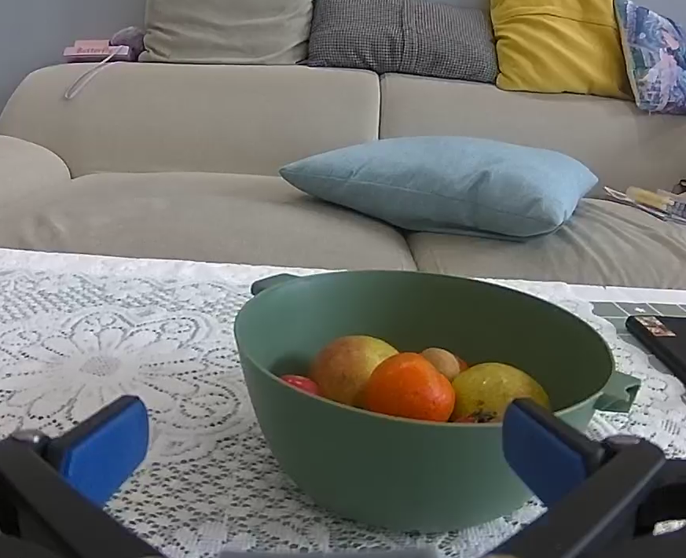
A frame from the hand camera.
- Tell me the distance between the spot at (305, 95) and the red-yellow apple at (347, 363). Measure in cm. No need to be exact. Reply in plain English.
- My estimate is 116 centimetres.
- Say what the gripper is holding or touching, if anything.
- The gripper is open and does not appear to be holding anything.
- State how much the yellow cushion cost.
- Can't tell from the photo
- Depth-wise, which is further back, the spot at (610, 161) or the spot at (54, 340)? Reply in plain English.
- The spot at (610, 161) is the more distant one.
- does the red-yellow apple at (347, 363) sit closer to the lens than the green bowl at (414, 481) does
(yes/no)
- no
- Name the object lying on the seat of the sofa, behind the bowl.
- A light blue cushion
